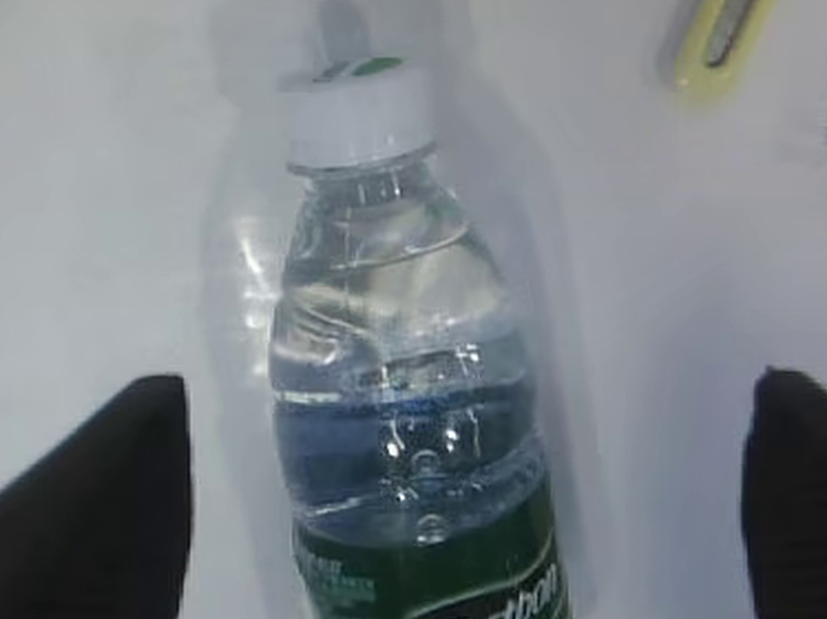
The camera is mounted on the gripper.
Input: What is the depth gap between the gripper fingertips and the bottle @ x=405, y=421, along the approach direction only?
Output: Roughly 9.2 cm ahead of the tips.
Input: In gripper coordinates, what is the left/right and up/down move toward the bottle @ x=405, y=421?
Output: Move 1.2 cm to the left and 5.4 cm down.
